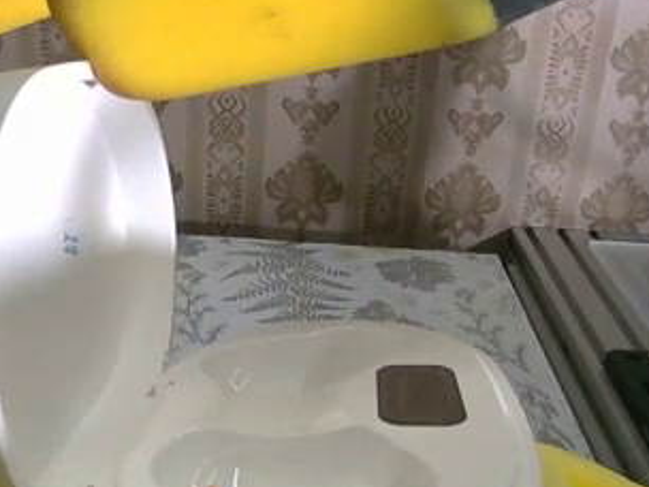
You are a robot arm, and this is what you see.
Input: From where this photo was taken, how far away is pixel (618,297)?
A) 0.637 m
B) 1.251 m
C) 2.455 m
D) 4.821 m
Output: A) 0.637 m
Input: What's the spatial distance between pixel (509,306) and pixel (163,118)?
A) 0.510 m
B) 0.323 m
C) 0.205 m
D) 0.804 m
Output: B) 0.323 m
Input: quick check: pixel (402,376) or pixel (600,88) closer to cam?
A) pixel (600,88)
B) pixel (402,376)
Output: B) pixel (402,376)
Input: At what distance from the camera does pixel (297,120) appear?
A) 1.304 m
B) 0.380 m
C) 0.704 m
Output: C) 0.704 m
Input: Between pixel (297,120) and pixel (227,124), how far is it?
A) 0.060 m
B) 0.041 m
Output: A) 0.060 m
